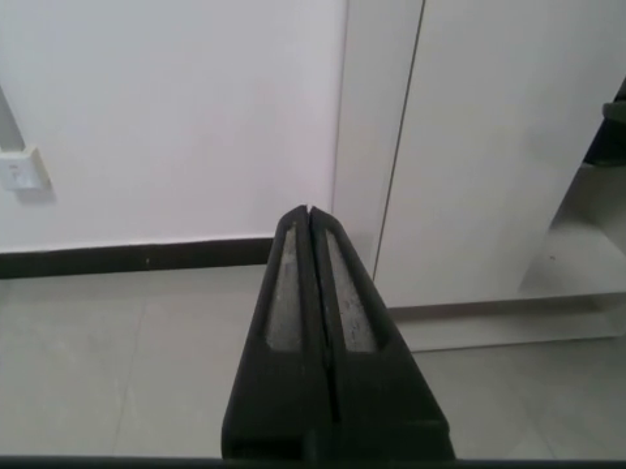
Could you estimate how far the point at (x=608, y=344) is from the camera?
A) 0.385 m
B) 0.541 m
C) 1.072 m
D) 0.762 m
D
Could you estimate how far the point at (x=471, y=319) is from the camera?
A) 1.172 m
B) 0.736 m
B
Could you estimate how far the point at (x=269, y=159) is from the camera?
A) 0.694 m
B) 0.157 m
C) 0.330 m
A
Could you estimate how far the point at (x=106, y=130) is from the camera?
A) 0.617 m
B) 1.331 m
A
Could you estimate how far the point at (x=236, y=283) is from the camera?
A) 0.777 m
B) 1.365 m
A
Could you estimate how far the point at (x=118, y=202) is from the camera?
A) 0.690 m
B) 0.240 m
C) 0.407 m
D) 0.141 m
A
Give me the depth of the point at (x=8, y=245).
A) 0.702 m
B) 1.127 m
A
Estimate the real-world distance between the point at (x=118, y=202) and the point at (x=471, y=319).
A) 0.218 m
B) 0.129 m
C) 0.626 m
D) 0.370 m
C
